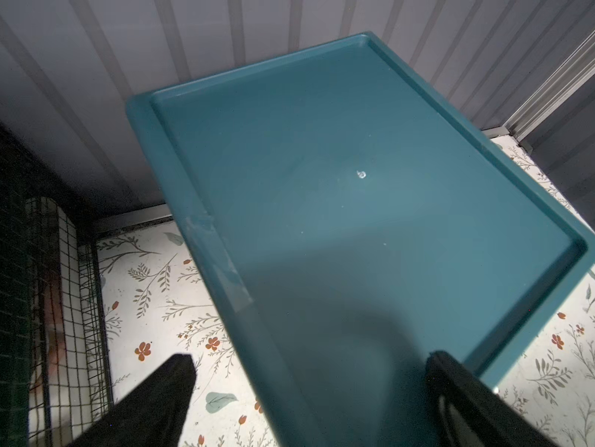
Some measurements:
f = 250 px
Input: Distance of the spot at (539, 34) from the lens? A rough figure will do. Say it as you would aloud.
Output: thirty-six centimetres
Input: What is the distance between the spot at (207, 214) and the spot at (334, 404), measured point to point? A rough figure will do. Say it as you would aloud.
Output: eight centimetres
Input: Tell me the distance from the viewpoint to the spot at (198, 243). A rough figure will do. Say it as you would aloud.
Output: ten centimetres
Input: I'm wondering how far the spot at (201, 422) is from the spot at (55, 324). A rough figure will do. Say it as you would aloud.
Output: sixteen centimetres
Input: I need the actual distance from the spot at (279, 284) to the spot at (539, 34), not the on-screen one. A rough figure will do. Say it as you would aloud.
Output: fifty-three centimetres
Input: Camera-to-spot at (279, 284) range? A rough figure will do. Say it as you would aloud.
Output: ten centimetres
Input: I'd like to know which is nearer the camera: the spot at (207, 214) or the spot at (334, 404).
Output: the spot at (334, 404)
